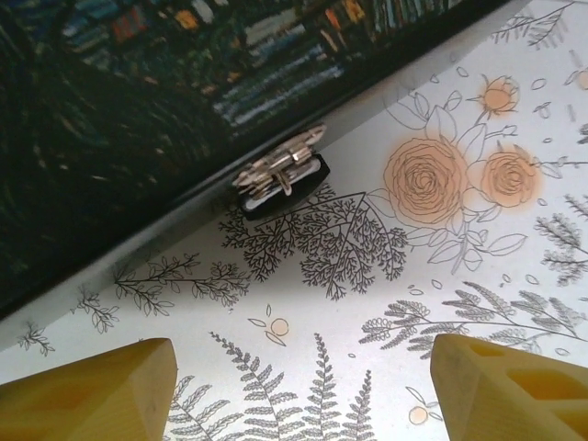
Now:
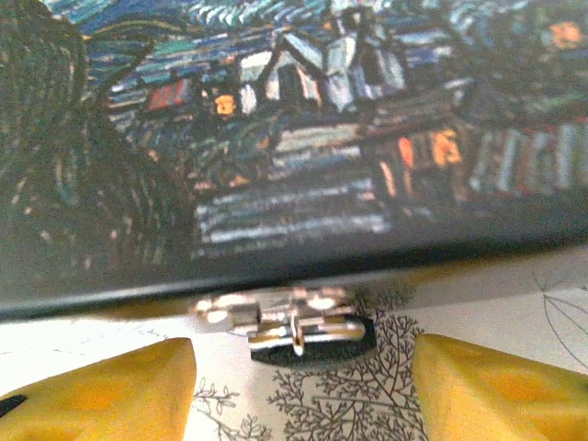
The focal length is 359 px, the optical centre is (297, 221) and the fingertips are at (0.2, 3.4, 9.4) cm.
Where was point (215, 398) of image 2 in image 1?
[182, 265]
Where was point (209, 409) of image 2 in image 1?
[180, 275]
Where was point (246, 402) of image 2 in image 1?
[207, 256]
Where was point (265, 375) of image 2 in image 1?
[212, 230]
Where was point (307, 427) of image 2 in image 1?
[260, 248]
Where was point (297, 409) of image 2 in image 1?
[247, 240]
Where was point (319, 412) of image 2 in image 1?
[263, 234]
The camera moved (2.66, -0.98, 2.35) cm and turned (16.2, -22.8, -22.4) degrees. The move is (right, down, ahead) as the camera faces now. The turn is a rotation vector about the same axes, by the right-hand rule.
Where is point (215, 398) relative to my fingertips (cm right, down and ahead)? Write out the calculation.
Match in image 1: (182, 265)
Lens distortion: small
Without the rotation = (182, 265) rotated by (-16.2, 22.8, 22.4) degrees = (295, 347)
Shift in x = 295 - 215 = 80 px
Pixels from centre = 295 - 297 = -2 px
Depth = (focal length * move right - pixels from centre * move ahead) / shift = (359 * 2.66 - (-2) * 2.35) / 80 = (954.94 - (-4.7)) / 80 = 959.64 / 80 = 12.0 cm
Right of the camera = (x - centre x) * depth / focal length = (215 - 297) * 12.0 / 359 = -2.7 cm
Down from the camera = (y - centre y) * depth / focal length = (398 - 221) * 12.0 / 359 = 5.9 cm
From the fingertips = (right, down, depth) - fingertips = (-2.7, 5.9, 12.0) - (0.2, 3.4, 9.4) = (-2.9, 2.5, 2.6) cm
Would closing now pinch that exact spot? no
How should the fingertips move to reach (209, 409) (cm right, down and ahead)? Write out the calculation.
Match in image 1: (180, 275)
Lens distortion: small
Without the rotation = (180, 275) rotated by (-16.2, 22.8, 22.4) degrees = (289, 355)
Shift in x = 289 - 209 = 80 px
Pixels from centre = 289 - 297 = -8 px
Depth = (focal length * move right - pixels from centre * move ahead) / shift = (359 * 2.66 - (-8) * 2.35) / 80 = (954.94 - (-18.8)) / 80 = 973.74 / 80 = 12.2 cm
Right of the camera = (x - centre x) * depth / focal length = (209 - 297) * 12.2 / 359 = -3.0 cm
Down from the camera = (y - centre y) * depth / focal length = (409 - 221) * 12.2 / 359 = 6.4 cm
From the fingertips = (right, down, depth) - fingertips = (-3.0, 6.4, 12.2) - (0.2, 3.4, 9.4) = (-3.2, 3.0, 2.8) cm
Would closing now pinch that exact spot? no
